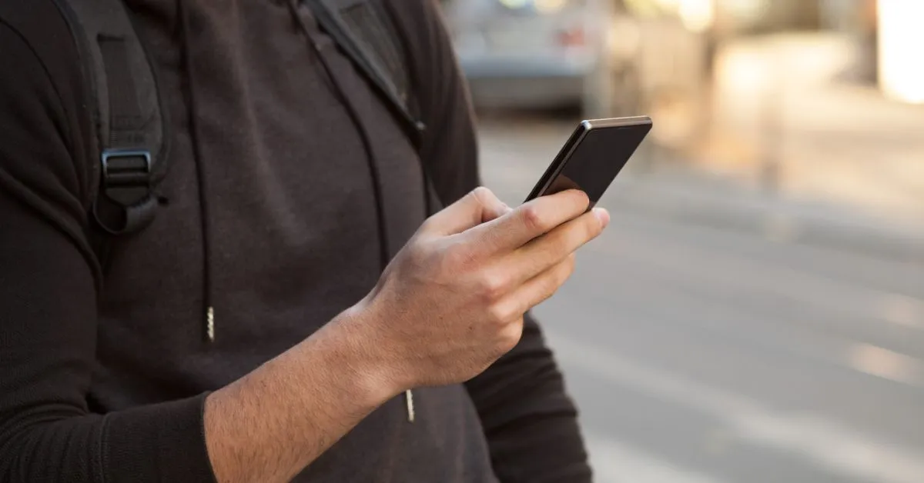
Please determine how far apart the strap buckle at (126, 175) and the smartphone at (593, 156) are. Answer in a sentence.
The Euclidean distance from the strap buckle at (126, 175) to the smartphone at (593, 156) measures 0.29 meters.
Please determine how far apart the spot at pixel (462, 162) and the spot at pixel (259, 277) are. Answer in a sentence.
The Euclidean distance from the spot at pixel (462, 162) to the spot at pixel (259, 277) measures 0.25 meters.
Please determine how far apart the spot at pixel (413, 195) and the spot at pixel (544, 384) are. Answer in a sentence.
The Euclidean distance from the spot at pixel (413, 195) to the spot at pixel (544, 384) measures 0.20 meters.
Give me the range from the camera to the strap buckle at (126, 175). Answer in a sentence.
The image puts the strap buckle at (126, 175) at a depth of 1.12 meters.
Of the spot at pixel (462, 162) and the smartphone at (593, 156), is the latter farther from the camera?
no
